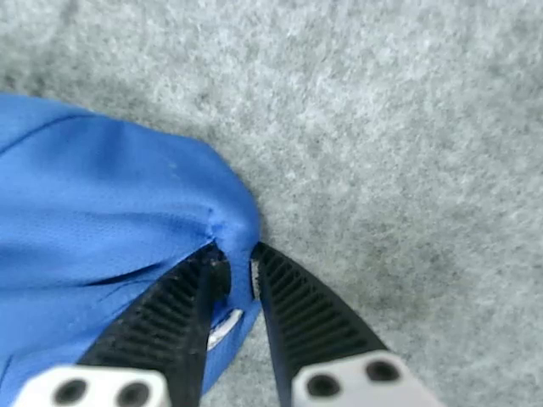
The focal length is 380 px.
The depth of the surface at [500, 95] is 11 cm.
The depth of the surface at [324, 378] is 8 cm.
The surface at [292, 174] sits 11 cm from the camera.
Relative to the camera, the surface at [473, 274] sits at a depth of 12 cm.
